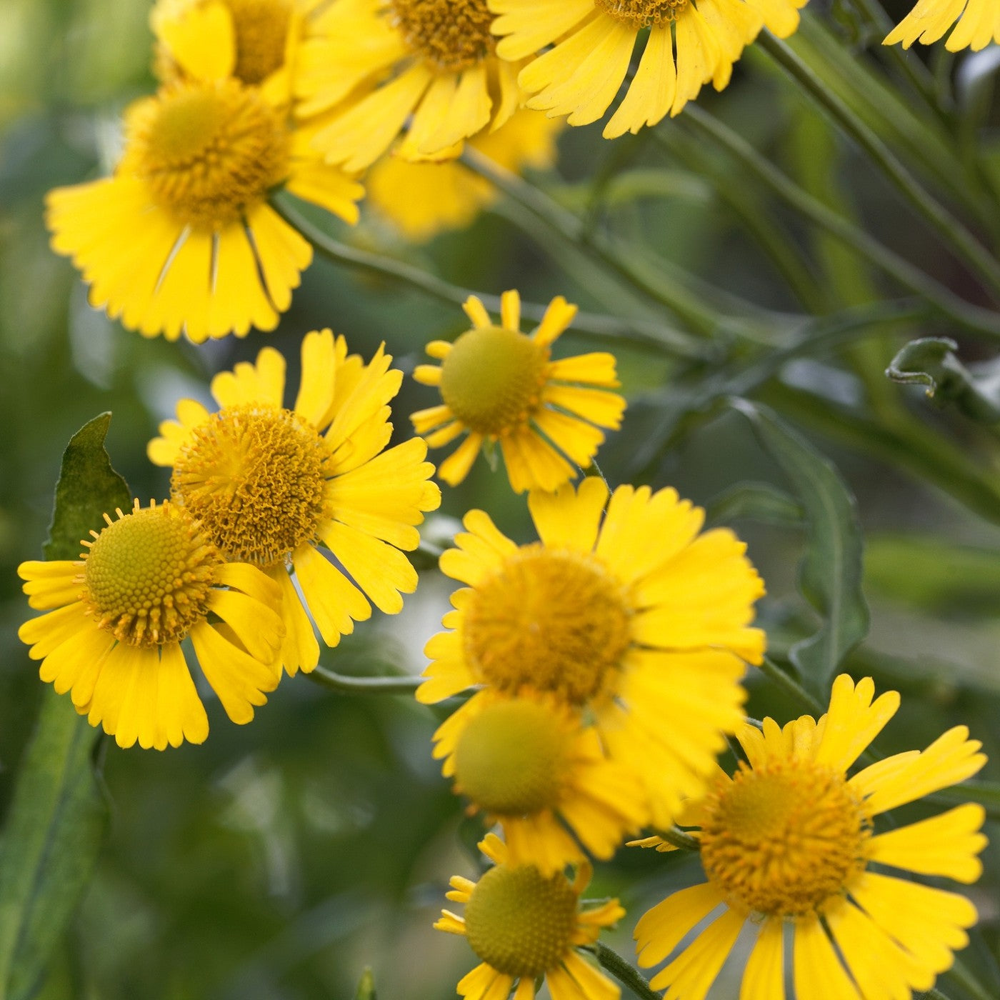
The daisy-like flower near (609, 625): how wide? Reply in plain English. Something like 3.8 cm.
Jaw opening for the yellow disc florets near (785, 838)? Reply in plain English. 1.8 cm wide.
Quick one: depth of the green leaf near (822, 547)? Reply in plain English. That's 25.3 cm.
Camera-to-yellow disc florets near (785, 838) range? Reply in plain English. Estimated at 20.6 cm.
